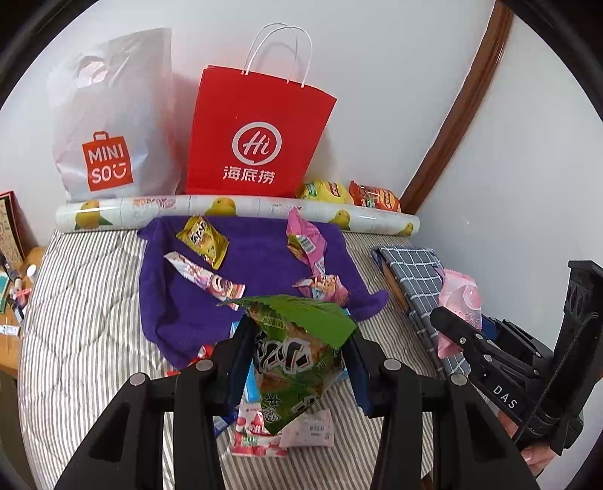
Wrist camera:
The point at (233, 313) further away than the point at (422, 173)?
No
The point at (390, 179) is how far from the camera? Answer in inches. Tell me briefly.
From where the picture was taken, the point at (390, 179) is about 26.7 in away.
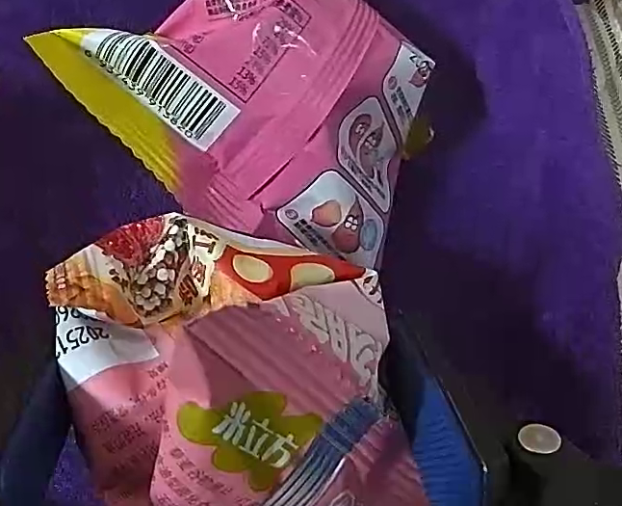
The point at (330, 326) further away than the point at (27, 34)?
No
The point at (192, 442) is how far from the camera? Answer in inches. Tell me briefly.
From where the picture was taken, the point at (192, 442) is about 3.3 in away.
